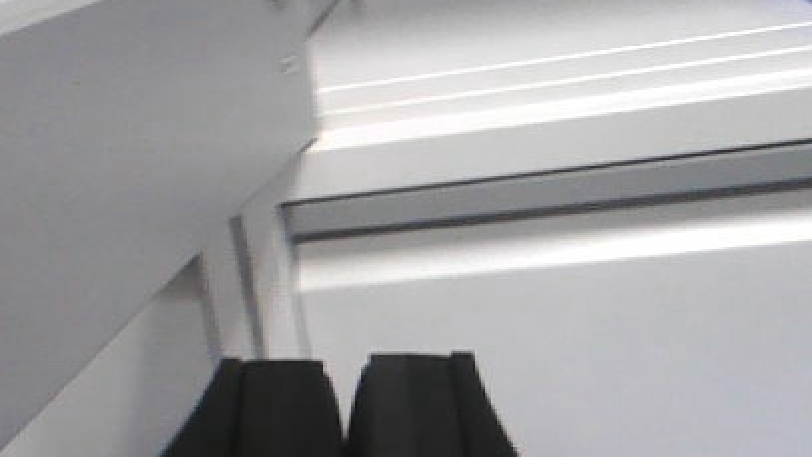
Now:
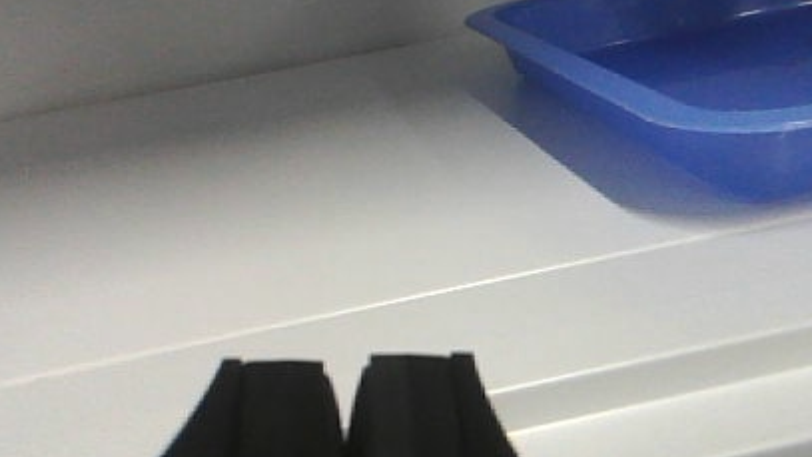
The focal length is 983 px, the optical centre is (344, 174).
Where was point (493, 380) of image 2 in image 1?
[730, 63]
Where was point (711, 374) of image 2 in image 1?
out of view
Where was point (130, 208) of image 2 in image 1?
[508, 21]
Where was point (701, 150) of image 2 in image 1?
out of view
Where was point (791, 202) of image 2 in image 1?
out of view
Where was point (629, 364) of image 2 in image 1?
[803, 57]
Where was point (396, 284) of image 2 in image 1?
[679, 38]
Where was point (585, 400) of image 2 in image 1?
[776, 68]
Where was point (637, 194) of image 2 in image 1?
out of view
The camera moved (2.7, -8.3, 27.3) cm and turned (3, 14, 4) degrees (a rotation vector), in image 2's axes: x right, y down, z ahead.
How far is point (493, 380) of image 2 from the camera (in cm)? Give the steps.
Same point in image 1: (730, 63)
Lens distortion: small
Corrected for the turn = (730, 63) rotated by (-3, -14, -4) degrees = (465, 103)
Parallax in y = 103 − 380 = -277 px
Pixels from centre = 103 − 174 = -71 px
Depth = (focal length × move down − pixels from centre × move ahead) / parallax = (983 × (-8.3) − (-71) × 27.3) / (-277) = (-8158.9 − (-1938.3)) / (-277) = -6220.6 / (-277) = 22.5 cm
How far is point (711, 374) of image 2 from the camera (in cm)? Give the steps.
Same point in image 1: out of view, so can't triangulate
Estimated depth ≈ 22.0 cm
